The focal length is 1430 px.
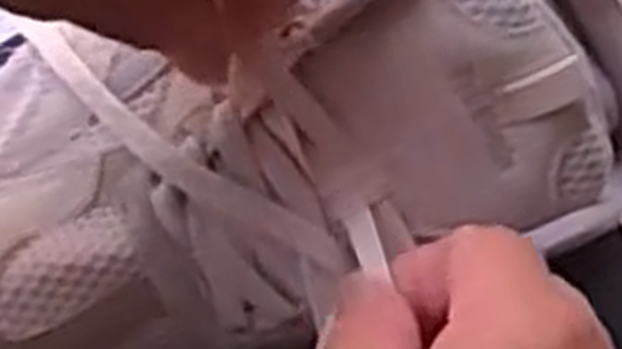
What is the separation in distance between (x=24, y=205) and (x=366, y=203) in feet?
0.305

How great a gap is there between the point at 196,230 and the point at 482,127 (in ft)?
0.256

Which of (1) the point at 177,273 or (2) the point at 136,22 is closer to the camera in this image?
(2) the point at 136,22

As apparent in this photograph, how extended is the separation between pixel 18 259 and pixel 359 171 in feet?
0.297

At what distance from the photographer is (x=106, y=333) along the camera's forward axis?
0.368m

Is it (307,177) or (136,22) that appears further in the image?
(307,177)

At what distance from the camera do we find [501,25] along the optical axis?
14.00 inches

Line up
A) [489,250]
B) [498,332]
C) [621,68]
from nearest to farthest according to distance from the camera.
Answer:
[498,332] < [489,250] < [621,68]

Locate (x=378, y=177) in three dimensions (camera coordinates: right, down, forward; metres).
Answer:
(0.017, 0.001, 0.367)

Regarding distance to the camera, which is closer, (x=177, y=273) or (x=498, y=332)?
(x=498, y=332)

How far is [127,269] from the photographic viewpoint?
0.368 metres

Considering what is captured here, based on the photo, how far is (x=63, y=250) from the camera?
36.8 centimetres

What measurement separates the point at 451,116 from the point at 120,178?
0.286ft

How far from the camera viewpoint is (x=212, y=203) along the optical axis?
1.199ft

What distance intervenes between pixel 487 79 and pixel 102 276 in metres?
0.110

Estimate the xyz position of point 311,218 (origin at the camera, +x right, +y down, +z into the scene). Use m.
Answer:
(0.000, 0.011, 0.368)

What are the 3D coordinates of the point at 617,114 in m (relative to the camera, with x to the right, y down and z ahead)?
(0.087, -0.017, 0.411)

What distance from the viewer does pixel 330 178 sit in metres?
0.366

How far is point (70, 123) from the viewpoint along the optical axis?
39.0 centimetres

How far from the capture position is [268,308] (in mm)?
382

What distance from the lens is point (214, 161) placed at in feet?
1.194

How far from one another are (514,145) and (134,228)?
0.100 metres

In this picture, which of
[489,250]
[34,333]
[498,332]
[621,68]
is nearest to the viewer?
[498,332]
